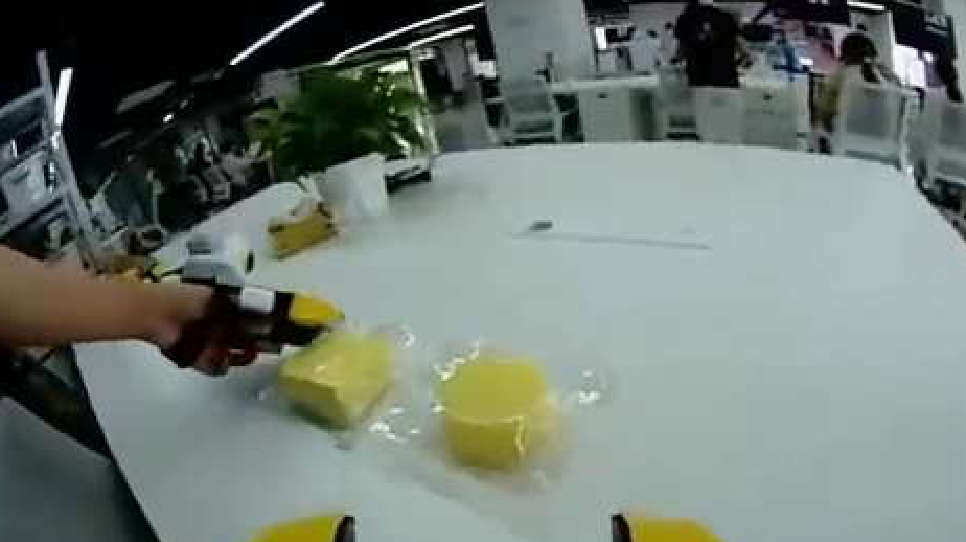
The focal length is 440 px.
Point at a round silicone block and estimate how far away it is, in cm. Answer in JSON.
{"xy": [496, 409], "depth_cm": 27.7}
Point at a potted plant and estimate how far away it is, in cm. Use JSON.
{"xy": [337, 134], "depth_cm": 75.6}
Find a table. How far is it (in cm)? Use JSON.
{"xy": [814, 375], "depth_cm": 27.2}
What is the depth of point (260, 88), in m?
4.634
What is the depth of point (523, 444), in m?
0.277
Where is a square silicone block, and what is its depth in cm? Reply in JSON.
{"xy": [337, 377], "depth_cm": 34.3}
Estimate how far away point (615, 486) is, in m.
0.250
